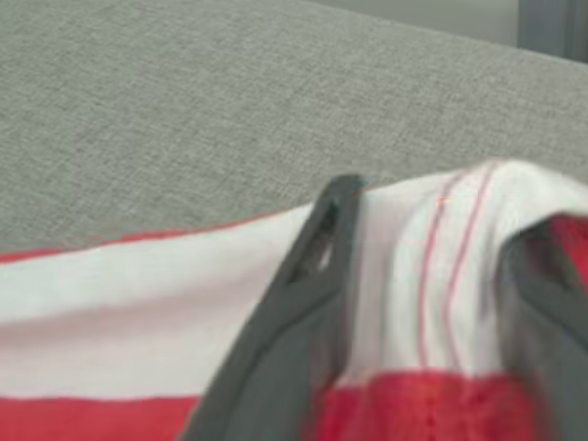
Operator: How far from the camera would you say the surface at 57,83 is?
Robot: 228 mm
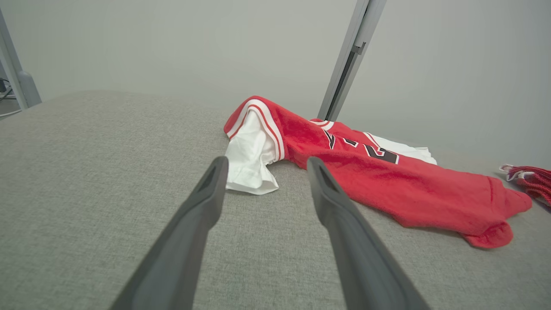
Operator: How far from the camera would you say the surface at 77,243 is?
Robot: 152 mm
